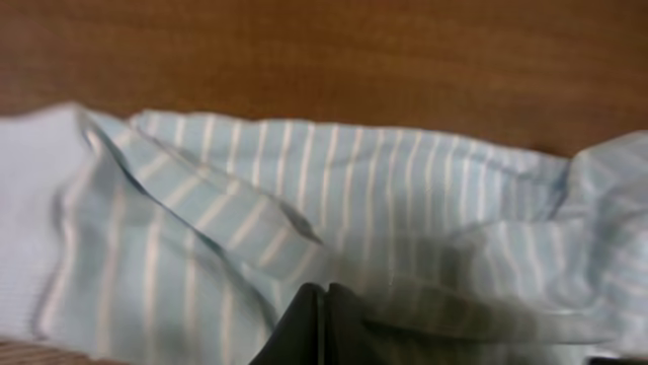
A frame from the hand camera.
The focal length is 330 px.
**Question:** Check the photo: how much farther is the point at (561, 156) than the point at (108, 112)? (Unit: mm) Format: JSON
**Answer:** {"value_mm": 63}

**Question:** Check the photo: how much farther is the point at (386, 56) than the point at (220, 162)? (Unit: mm) Format: JSON
**Answer:** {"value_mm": 42}

**Question:** How far back from the lens is the point at (39, 69)? (Unit: mm) Format: JSON
**Answer:** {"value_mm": 118}

**Question:** Say the depth of the point at (273, 145). (Unit: mm) Format: JSON
**Answer:** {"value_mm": 129}

**Question:** Distance from the point at (386, 56) to the point at (220, 162)? (Unit: mm) Format: JSON
**Answer:** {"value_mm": 99}

**Question:** How much distance separates the camera from the point at (59, 33)? (Unit: mm) Format: JSON
**Answer:** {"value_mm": 123}

**Question:** Calculate the distance from the point at (561, 156) to the point at (273, 145). (Unit: mm) Format: JSON
**Answer:** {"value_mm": 163}

**Question:** How distant is the point at (39, 69) from the point at (108, 112)? (Unit: mm) Format: JSON
**Answer:** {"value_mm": 27}

